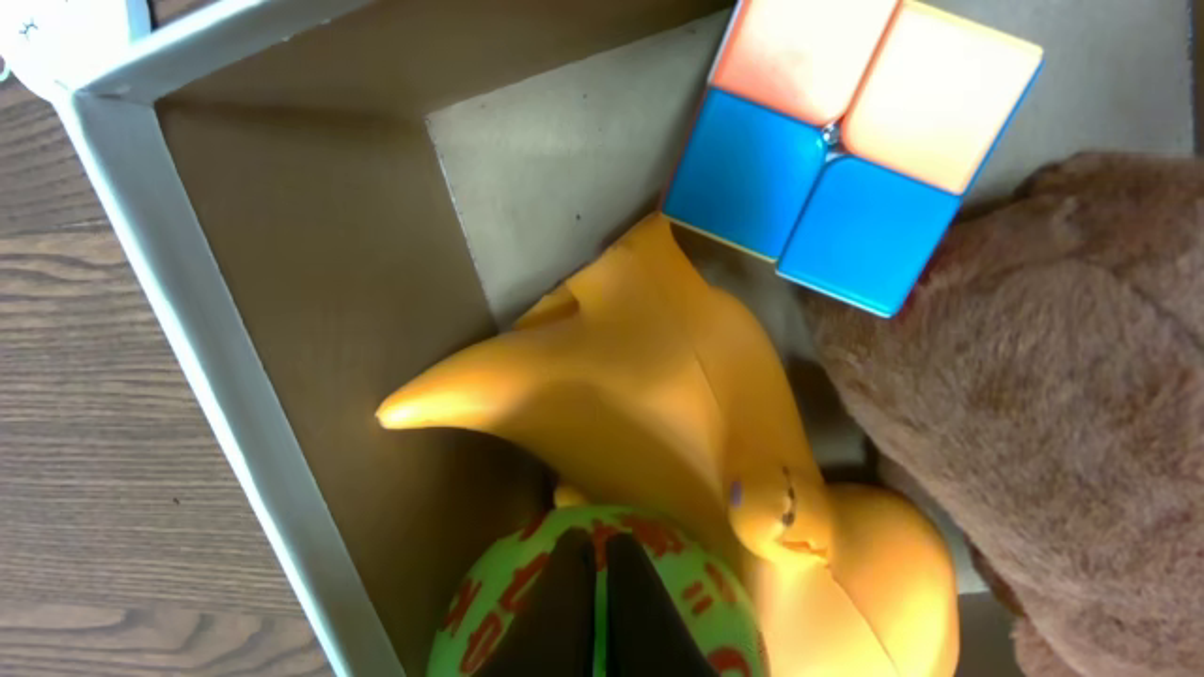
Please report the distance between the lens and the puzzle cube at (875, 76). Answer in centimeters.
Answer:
Approx. 10.4 cm.
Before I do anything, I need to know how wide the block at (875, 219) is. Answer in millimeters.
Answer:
Approx. 23 mm.
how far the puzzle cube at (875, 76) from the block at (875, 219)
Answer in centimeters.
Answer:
Approx. 2.4 cm.
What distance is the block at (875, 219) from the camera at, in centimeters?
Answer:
Approx. 10.9 cm.
